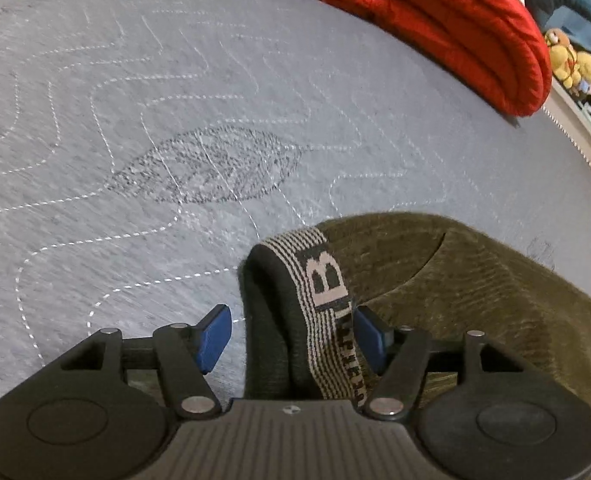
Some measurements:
Distance from camera to the folded red blanket at pixel (445,20): does it exceed 100 centimetres?
[A] No [B] Yes
[A] No
Which is farther from the spot the photo was taken from, point (456,350) or the grey quilted mattress at pixel (174,98)?
[A] point (456,350) [B] the grey quilted mattress at pixel (174,98)
[B] the grey quilted mattress at pixel (174,98)
Where along the depth axis is point (437,205), counting from the camera?
[A] 17 centimetres [B] 6 centimetres [C] 30 centimetres [D] 10 centimetres
[C] 30 centimetres
depth of point (180,342)
[A] 16 centimetres [B] 5 centimetres [C] 9 centimetres [D] 3 centimetres
[C] 9 centimetres
